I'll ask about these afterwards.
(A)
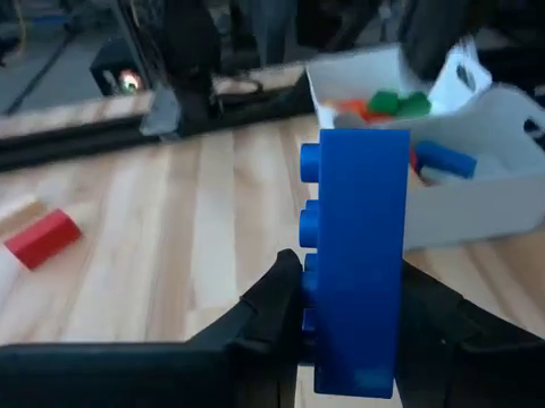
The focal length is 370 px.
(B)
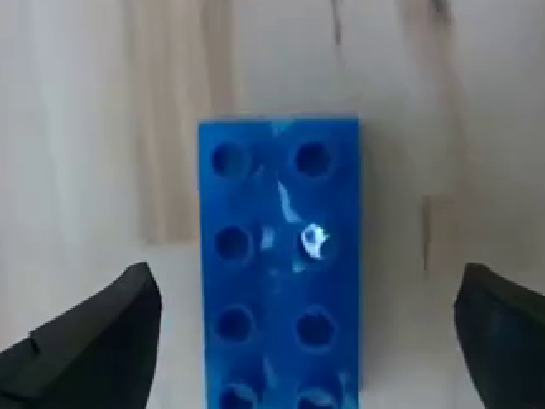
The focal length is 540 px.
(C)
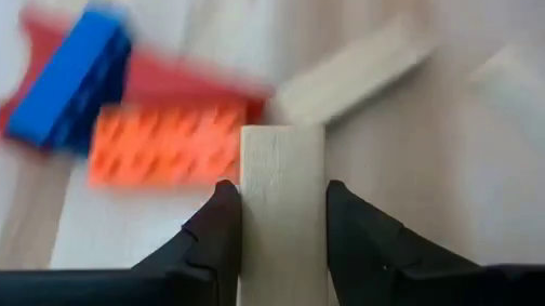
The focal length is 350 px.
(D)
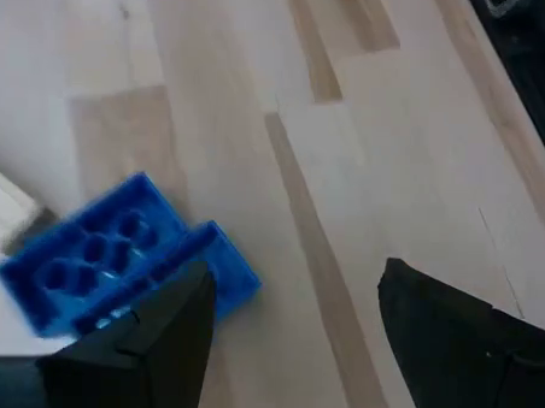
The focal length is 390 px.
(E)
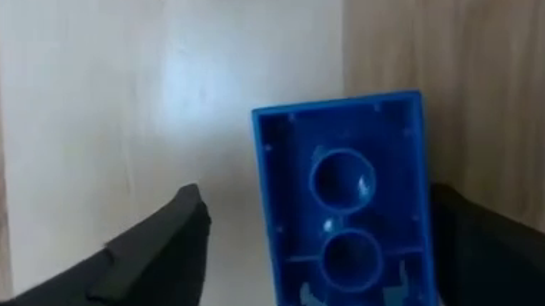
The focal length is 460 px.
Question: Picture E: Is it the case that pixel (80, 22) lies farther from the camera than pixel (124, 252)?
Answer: yes

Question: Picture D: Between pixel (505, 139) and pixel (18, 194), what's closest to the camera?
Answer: Pixel (18, 194) is closer.

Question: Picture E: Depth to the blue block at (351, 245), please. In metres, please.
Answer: Around 0.086 m.

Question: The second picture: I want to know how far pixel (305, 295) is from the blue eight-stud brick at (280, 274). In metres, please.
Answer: I'd say 0.007 m.

